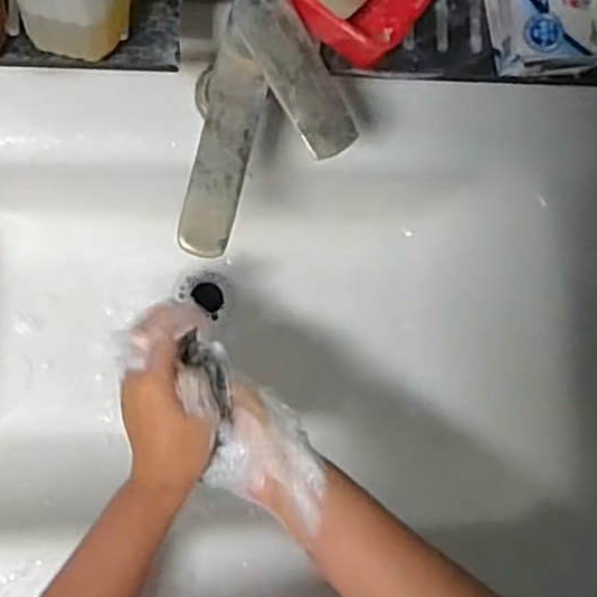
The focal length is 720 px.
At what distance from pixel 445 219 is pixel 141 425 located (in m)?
0.391

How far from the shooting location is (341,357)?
2.531ft

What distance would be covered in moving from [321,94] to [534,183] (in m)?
0.310

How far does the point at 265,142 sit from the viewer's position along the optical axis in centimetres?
62.4

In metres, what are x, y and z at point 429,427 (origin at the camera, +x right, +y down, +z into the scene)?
(0.128, 0.130, 0.751)

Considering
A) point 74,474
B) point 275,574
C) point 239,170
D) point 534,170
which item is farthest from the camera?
point 534,170

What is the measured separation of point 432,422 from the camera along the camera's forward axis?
75.1 cm

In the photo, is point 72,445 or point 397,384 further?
point 397,384

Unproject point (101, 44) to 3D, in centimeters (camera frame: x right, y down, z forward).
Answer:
(-12.2, -15.7, 43.3)

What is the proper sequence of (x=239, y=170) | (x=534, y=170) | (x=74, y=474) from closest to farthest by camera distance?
(x=239, y=170), (x=74, y=474), (x=534, y=170)

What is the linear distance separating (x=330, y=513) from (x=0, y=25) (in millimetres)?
374

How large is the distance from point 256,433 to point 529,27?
1.040ft

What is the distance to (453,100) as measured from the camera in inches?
28.08

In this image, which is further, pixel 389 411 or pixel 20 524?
pixel 389 411

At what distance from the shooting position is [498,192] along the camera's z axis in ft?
2.364

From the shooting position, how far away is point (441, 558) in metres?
0.461

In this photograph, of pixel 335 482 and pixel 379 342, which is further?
pixel 379 342

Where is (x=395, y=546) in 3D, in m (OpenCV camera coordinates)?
(0.059, 0.156, 0.467)

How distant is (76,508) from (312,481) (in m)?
0.252

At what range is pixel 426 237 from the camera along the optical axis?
75.0cm

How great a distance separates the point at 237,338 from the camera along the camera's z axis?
0.763 meters

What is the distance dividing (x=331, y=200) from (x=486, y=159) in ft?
0.493

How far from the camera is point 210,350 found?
55.2 centimetres
